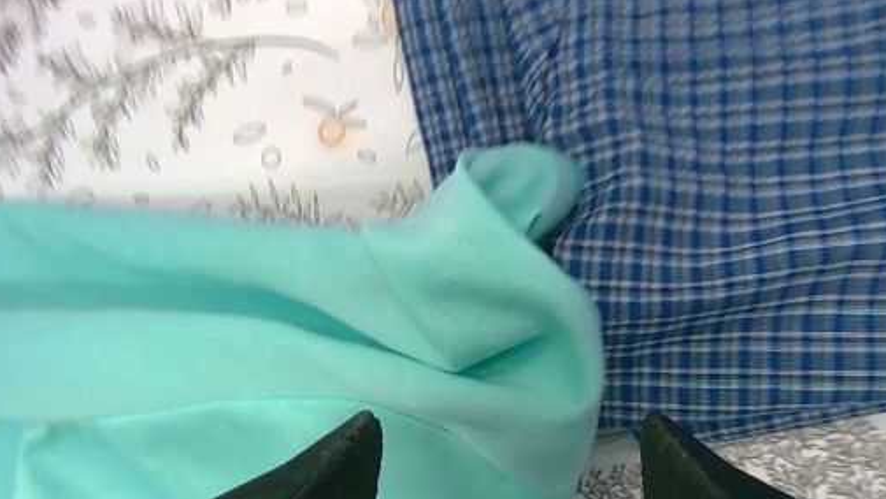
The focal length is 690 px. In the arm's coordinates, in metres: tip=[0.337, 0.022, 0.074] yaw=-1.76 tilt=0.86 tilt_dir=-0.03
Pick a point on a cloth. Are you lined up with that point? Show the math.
Cloth: pixel (150, 357)
Going straight down, the gripper lands at: (529, 410)
Offset right in the image: about -0.120 m
Offset up in the image: about 0.011 m
Image right, in the arm's axes = (cos(yaw), sin(yaw)) = (cos(-1.76), sin(-1.76)) = (-0.188, -0.982)
Image up, in the arm's axes = (-sin(yaw), cos(yaw)) = (0.982, -0.188)
Move = offset right * image right + offset up * image up = -0.120 * (-0.188, -0.982) + 0.011 * (0.982, -0.188) = (0.033, 0.116) m
New position = tip + move = (0.337, 0.022) + (0.033, 0.116) = (0.370, 0.138) m
Distance to move = sqrt(0.033^2 + 0.116^2) = 0.121 m
Lined up (within 0.02 m)? 0.121 >= 0.02, so no
